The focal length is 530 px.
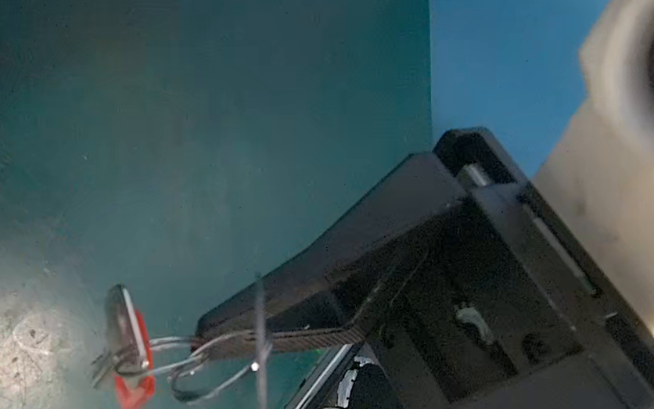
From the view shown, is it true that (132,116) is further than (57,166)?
Yes

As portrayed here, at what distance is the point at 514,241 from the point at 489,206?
1.3cm

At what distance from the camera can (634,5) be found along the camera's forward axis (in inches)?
4.26

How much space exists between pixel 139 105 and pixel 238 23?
3.63 inches

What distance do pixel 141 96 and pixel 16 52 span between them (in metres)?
0.066

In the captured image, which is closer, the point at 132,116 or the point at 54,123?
the point at 54,123

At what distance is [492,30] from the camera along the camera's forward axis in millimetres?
605

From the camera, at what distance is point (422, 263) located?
0.556 ft

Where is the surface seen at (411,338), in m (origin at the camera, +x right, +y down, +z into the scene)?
(0.027, 0.043, 0.174)

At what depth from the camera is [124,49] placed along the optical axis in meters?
0.266

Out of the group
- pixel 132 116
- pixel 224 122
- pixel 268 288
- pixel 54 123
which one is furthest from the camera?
pixel 224 122

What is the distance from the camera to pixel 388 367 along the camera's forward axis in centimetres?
18.0

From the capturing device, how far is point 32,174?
8.73 inches

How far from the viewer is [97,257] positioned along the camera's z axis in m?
0.252

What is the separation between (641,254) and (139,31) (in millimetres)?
235

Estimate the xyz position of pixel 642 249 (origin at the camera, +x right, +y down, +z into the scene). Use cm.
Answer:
(7.3, 1.2, 13.4)

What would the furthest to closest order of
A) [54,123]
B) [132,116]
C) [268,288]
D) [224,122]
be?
[224,122]
[132,116]
[54,123]
[268,288]

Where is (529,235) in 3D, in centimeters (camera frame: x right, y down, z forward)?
(5.4, 1.0, 15.4)

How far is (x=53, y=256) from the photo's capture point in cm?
23.0

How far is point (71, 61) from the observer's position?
0.240 m

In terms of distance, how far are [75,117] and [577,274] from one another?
0.211 meters

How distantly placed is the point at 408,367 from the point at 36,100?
0.185 meters

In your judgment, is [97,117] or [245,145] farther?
[245,145]
